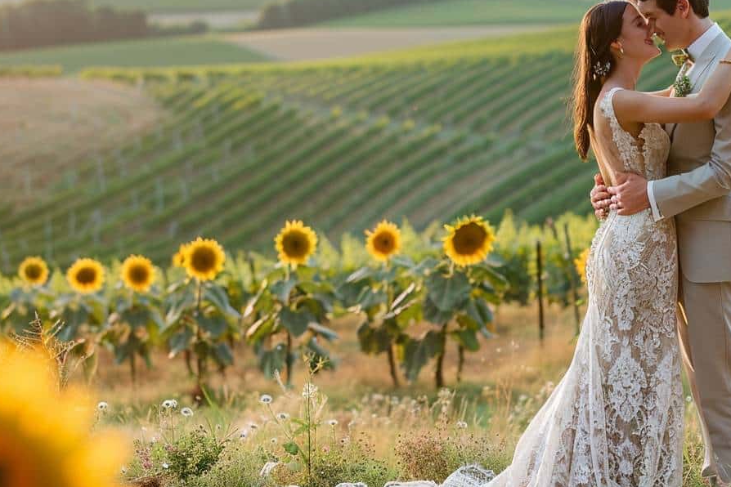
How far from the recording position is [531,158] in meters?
27.3

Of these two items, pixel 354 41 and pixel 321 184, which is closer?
pixel 321 184

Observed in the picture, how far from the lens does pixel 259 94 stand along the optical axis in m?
36.3

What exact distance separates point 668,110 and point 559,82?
30483 mm

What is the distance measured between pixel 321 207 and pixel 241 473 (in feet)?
75.9

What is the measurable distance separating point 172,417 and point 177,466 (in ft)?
1.41

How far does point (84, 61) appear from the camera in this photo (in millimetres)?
50973

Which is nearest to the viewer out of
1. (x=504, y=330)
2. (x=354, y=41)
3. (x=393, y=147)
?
(x=504, y=330)

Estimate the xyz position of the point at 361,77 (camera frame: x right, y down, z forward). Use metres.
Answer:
(-0.17, -6.40, 39.38)

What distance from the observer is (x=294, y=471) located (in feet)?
13.3

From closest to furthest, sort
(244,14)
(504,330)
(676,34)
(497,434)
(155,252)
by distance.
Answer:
(676,34), (497,434), (504,330), (155,252), (244,14)

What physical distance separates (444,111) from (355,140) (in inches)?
142

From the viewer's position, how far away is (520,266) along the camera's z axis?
40.8ft

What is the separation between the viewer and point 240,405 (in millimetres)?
8241

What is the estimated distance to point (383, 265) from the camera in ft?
28.9

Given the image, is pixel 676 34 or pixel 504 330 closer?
pixel 676 34

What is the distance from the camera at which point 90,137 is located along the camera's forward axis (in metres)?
33.2

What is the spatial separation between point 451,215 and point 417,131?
7123 mm

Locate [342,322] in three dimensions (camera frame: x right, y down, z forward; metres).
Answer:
(-0.32, 1.07, 13.99)

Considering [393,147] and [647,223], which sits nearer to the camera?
[647,223]

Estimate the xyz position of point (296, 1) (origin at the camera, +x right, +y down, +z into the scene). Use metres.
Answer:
(-4.12, -14.46, 61.11)

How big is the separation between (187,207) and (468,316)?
2058cm

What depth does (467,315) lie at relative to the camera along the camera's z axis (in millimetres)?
8177
